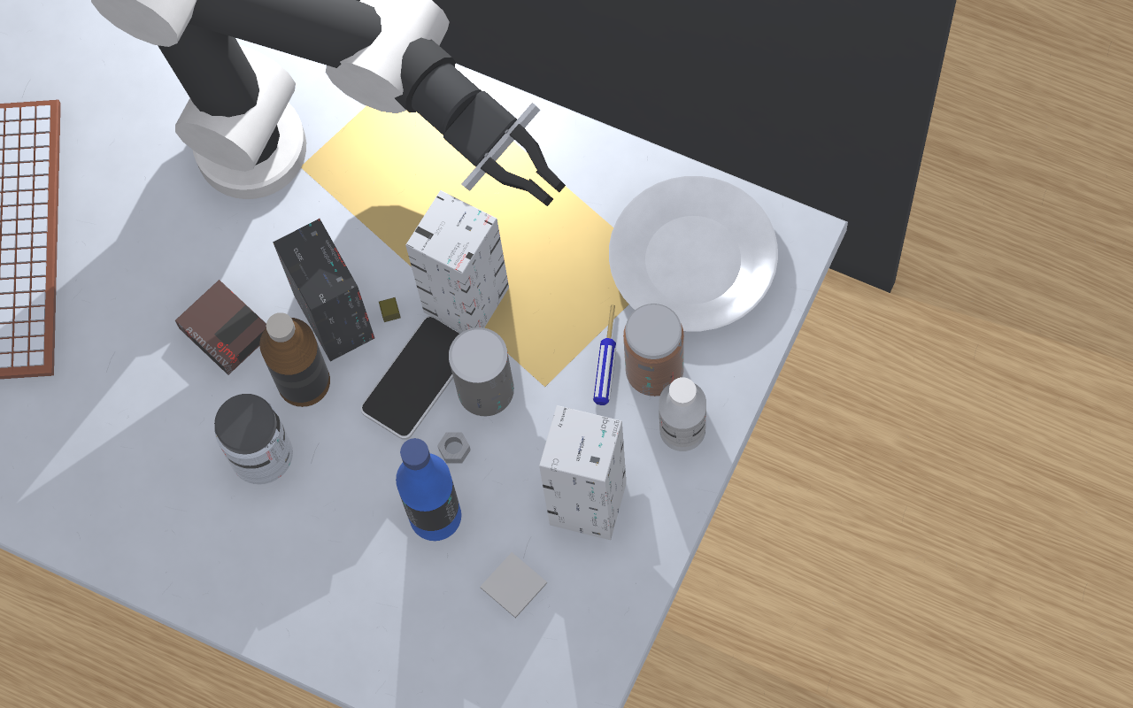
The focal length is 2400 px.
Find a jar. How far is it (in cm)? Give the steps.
Pixel: (253, 439)
Opposite edges: (224, 453), (282, 424)
Apparent size = sqrt((282 - 224)^2 + (453 - 424)^2) = 65 px
Physical size ≈ 7.1 cm
Depth = focal length * physical size / apparent size = 2400 * 7.1 / 65 = 262.2 cm
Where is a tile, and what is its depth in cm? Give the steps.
Pixel: (513, 585)
Opposite edges: (495, 569), (531, 600)
Apparent size = sqrt((531 - 495)^2 + (600 - 569)^2) = 48 px
Physical size ≈ 5.3 cm
Depth = focal length * physical size / apparent size = 2400 * 5.3 / 48 = 265.0 cm
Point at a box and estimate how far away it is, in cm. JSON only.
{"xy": [583, 472], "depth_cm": 251.9}
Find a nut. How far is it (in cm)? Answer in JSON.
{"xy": [450, 439], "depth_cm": 275.7}
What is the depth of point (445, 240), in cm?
263.8
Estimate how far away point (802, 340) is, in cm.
370.2
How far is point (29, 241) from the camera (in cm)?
286.4
